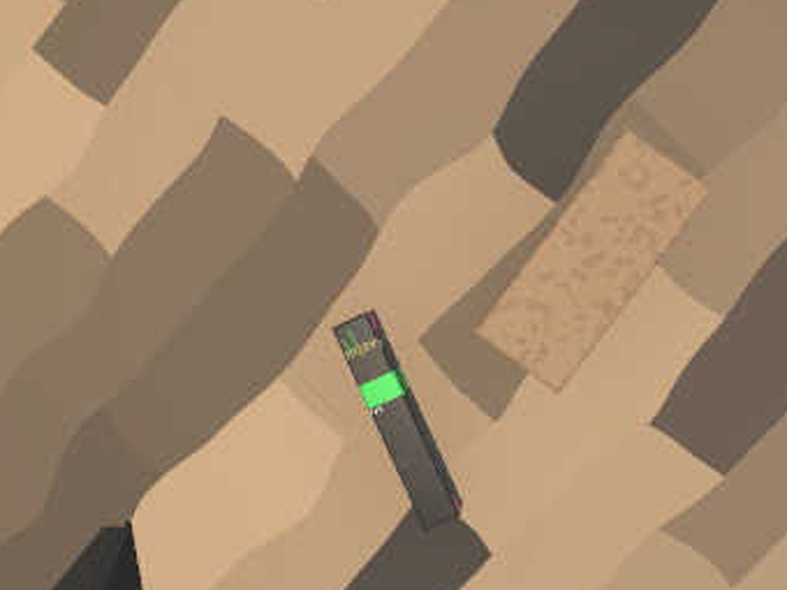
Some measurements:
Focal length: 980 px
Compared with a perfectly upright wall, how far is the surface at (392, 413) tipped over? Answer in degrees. 90
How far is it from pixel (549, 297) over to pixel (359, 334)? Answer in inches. 3
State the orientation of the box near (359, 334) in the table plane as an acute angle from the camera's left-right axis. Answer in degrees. 65
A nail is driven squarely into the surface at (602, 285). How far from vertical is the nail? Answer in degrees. 0
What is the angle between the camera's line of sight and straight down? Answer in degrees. 7
